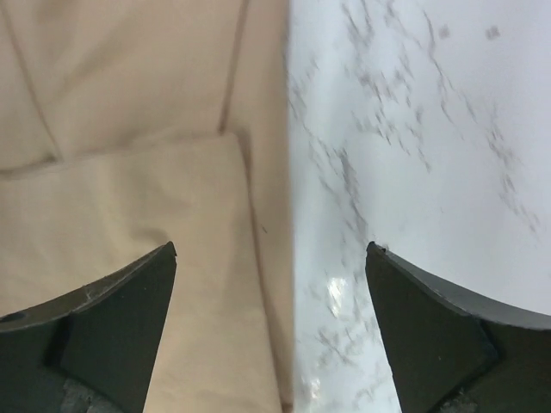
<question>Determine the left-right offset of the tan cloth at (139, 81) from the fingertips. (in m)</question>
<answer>My estimate is 0.086m left.</answer>
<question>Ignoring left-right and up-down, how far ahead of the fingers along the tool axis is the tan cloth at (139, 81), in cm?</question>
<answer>Still 12.5cm.</answer>
